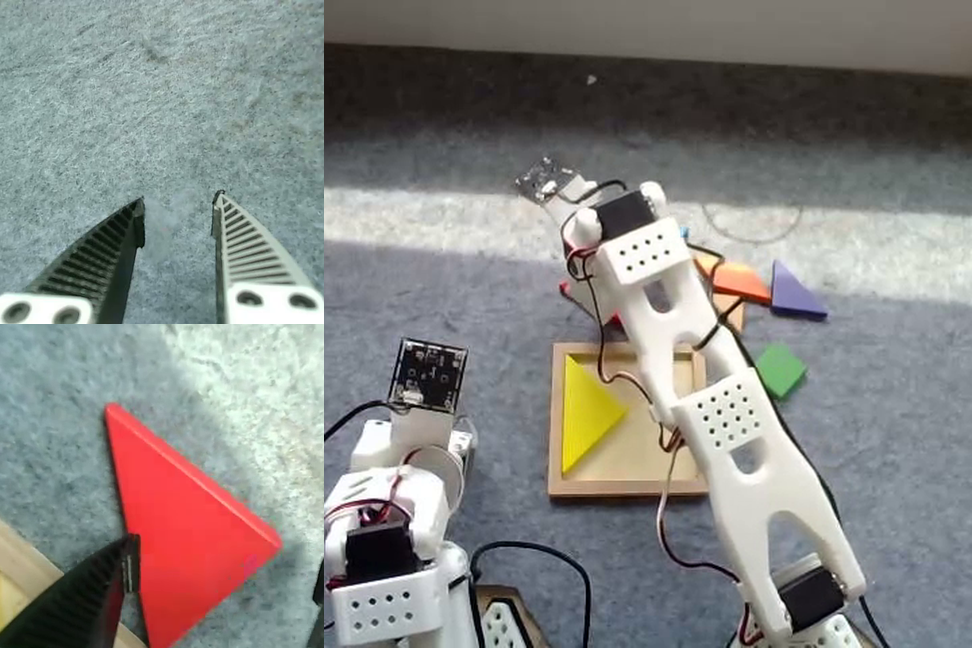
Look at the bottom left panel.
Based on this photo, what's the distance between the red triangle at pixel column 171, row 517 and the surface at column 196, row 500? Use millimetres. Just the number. 10
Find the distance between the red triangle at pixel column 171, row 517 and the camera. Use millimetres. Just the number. 114
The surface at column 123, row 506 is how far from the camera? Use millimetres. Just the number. 119
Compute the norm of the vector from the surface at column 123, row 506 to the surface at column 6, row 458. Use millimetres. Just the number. 41
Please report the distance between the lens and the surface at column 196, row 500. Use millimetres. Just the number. 111
